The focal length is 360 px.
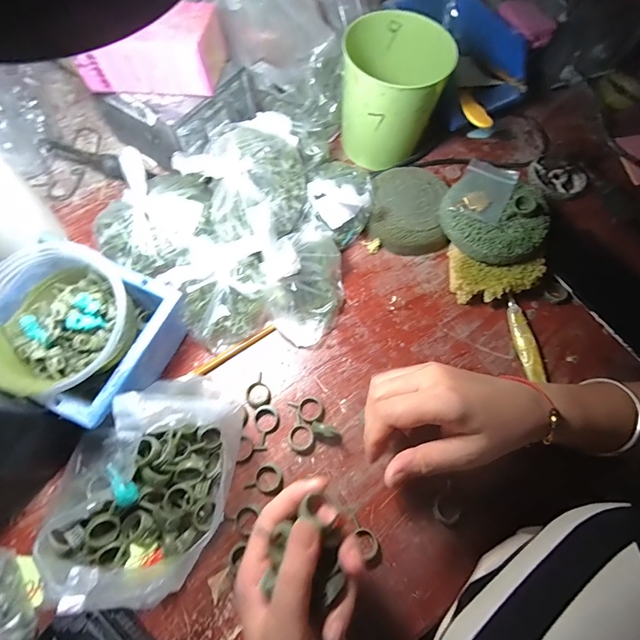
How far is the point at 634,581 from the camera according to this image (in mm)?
188

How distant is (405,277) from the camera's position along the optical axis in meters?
0.406

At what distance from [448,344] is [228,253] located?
0.804ft

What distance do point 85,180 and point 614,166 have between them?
693 mm

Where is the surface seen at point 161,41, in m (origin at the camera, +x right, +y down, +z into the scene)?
(-0.144, -0.253, 0.326)

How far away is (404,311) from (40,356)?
12.88 inches

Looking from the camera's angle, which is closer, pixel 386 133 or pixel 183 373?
pixel 183 373

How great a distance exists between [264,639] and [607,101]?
0.778 meters

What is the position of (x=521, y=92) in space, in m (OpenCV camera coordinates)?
(0.253, -0.286, 0.451)

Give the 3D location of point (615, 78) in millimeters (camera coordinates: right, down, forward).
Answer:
(445, -363, 539)

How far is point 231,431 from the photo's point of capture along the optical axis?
270 millimetres

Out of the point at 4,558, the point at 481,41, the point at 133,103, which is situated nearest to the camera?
the point at 4,558

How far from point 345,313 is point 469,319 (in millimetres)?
135

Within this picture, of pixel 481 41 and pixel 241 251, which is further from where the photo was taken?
pixel 481 41

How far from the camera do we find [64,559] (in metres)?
0.271

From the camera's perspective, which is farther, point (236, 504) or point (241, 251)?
point (241, 251)

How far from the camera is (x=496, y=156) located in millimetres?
476

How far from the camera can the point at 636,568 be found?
0.191 meters

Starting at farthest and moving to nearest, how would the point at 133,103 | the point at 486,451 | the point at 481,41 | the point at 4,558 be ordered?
the point at 481,41
the point at 133,103
the point at 4,558
the point at 486,451

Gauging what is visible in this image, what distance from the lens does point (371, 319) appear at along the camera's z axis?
38.5 cm

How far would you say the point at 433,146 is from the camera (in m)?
0.475

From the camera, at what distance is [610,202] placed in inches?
17.25

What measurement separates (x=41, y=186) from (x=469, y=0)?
1.945 ft
